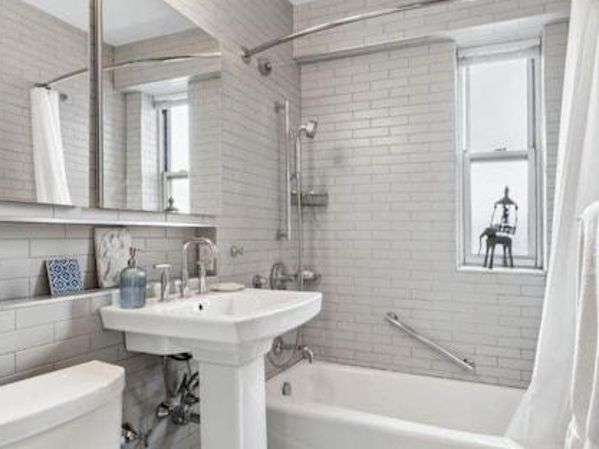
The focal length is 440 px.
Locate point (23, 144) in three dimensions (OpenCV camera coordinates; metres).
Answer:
(-0.83, -0.24, 1.33)

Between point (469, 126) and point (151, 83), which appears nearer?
point (151, 83)

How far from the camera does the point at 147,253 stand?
1.85 m

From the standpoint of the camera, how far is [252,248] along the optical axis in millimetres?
2406

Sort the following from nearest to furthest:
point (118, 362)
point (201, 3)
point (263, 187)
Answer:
point (118, 362) → point (201, 3) → point (263, 187)

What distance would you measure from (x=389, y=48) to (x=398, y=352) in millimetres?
1884

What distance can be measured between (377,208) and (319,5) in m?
1.36

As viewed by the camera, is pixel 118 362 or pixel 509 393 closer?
pixel 118 362

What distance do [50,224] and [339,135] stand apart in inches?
74.4

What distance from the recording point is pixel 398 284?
2.70 m

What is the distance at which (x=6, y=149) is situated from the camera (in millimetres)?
1275

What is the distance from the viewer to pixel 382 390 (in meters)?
2.60

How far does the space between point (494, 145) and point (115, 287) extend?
228 centimetres

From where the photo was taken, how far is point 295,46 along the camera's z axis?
113 inches

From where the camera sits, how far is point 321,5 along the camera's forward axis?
2876 millimetres

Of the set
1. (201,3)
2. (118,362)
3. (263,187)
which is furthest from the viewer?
(263,187)

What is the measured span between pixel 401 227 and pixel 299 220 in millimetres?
647

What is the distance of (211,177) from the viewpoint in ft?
6.90

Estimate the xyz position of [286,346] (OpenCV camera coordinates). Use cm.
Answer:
(-8, 73, 254)

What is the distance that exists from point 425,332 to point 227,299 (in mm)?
1349

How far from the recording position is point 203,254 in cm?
209

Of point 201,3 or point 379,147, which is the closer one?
point 201,3

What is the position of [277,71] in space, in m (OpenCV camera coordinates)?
(-0.13, -0.93, 2.72)
